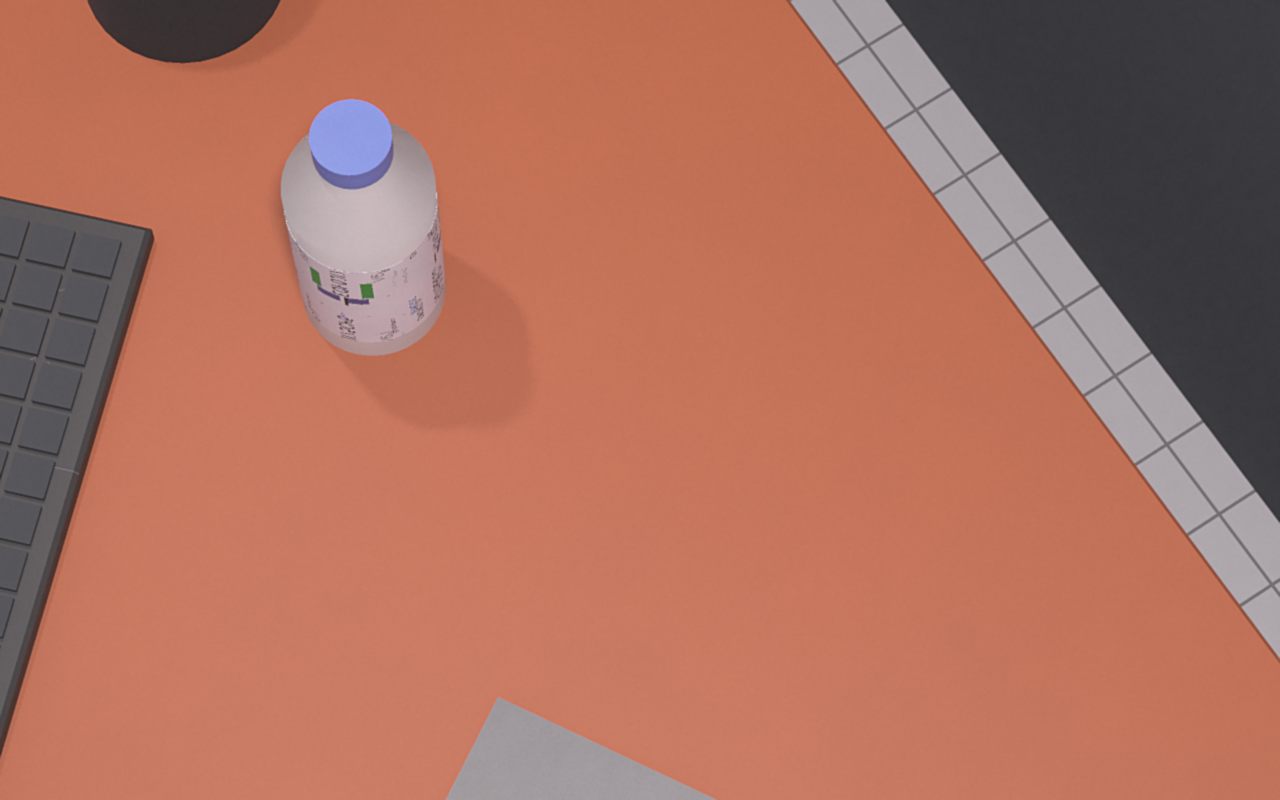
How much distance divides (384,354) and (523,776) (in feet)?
0.598

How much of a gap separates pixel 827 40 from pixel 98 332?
0.832m

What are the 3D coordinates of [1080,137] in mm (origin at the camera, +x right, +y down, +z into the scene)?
(247, -147, 1985)

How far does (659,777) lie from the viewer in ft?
4.433

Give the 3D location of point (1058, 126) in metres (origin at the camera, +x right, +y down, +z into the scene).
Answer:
(0.237, -0.155, 2.006)

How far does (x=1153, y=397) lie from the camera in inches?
81.30

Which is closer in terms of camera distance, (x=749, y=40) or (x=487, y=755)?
(x=487, y=755)

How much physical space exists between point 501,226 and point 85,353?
175 millimetres

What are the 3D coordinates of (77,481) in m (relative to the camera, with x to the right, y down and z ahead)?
(-0.219, 0.032, 1.381)

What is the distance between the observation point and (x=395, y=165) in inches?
51.24

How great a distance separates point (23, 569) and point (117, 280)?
0.124 m

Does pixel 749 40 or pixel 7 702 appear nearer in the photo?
pixel 7 702

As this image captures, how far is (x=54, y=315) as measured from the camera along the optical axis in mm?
1401

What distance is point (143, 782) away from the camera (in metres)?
1.352

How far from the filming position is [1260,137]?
176.5cm

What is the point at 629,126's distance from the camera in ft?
4.750

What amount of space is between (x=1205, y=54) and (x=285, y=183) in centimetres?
61.7

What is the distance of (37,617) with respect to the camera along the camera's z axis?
136.3 centimetres

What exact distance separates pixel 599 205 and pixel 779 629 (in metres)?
0.192

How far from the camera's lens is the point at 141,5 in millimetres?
1407
